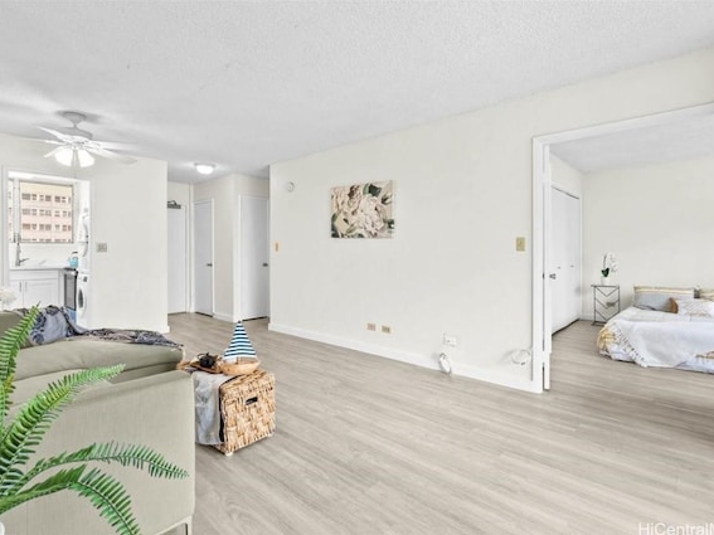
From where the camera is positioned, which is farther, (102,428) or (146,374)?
(146,374)

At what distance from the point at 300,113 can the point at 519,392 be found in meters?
3.09

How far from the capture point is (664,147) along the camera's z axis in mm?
4964

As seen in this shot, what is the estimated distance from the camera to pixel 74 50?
233cm

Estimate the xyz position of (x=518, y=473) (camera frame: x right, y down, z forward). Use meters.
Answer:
(0.84, 1.08, 2.05)

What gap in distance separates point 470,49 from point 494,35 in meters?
0.18

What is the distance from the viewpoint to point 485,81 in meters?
2.93

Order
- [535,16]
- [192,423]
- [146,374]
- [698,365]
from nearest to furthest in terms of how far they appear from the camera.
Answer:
[192,423]
[535,16]
[146,374]
[698,365]

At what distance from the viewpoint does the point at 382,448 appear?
2275 mm

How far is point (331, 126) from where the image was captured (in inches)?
154

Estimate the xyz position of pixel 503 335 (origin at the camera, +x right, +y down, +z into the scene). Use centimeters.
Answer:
(127, 60, 342)

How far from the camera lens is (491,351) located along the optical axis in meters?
3.49

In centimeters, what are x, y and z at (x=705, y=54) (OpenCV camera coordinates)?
(223, -136, 257)

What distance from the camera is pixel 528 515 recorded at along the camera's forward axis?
1731mm

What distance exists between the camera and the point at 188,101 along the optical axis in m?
3.15

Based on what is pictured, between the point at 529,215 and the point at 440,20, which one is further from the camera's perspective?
the point at 529,215

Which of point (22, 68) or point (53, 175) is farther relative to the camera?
point (53, 175)

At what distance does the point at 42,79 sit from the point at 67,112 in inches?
26.4

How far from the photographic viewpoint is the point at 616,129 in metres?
2.90

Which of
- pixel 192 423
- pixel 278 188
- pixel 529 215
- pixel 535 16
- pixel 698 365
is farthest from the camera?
pixel 278 188

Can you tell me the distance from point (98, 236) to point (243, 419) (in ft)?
12.3

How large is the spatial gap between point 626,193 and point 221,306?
6.72 m

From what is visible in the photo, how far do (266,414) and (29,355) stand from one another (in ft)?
4.93
